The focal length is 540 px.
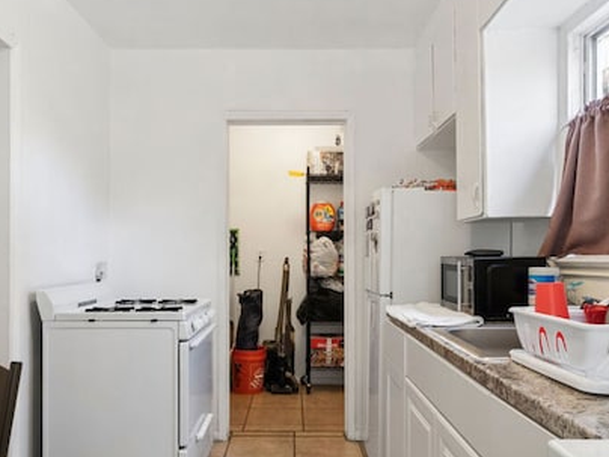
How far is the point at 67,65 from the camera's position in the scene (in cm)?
279

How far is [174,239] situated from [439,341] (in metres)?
2.11

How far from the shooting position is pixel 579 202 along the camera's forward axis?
2.03 metres

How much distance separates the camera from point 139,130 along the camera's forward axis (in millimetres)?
3437

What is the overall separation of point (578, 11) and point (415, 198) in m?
1.04

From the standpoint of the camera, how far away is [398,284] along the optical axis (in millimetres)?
2731

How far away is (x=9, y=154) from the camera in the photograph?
2.20m

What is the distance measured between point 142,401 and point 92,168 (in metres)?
1.46

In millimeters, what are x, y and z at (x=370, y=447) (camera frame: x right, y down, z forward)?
(361, 1206, 2939)

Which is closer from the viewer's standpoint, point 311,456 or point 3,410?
point 3,410

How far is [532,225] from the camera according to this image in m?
2.65

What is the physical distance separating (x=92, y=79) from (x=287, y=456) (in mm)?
2433

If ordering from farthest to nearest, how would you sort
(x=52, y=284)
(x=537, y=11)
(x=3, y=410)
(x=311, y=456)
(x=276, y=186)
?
(x=276, y=186), (x=311, y=456), (x=52, y=284), (x=537, y=11), (x=3, y=410)

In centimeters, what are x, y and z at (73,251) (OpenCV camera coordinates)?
(-122, 12, 282)

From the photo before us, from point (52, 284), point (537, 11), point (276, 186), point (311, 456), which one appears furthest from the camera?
point (276, 186)

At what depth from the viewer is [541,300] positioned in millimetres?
1430

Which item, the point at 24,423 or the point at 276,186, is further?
the point at 276,186

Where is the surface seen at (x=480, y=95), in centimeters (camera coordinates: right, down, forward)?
(73, -55, 229)

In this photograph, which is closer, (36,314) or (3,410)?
(3,410)

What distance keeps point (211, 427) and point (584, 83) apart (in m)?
2.57

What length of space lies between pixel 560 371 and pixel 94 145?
2.77 m

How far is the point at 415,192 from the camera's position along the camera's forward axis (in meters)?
2.77

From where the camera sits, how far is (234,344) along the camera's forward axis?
468 centimetres
